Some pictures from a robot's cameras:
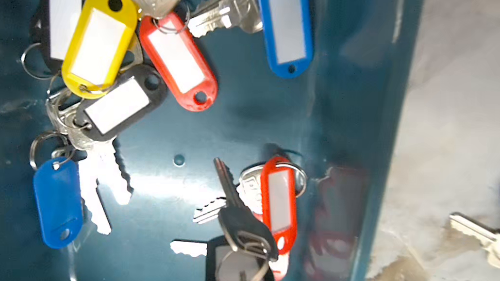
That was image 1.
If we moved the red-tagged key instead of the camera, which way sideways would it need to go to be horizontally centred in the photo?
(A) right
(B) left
(A) right

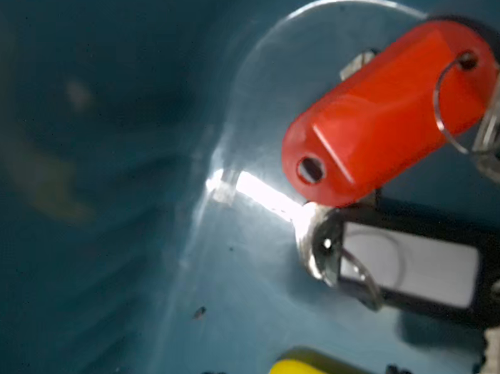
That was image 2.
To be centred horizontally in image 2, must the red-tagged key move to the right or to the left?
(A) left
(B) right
(A) left

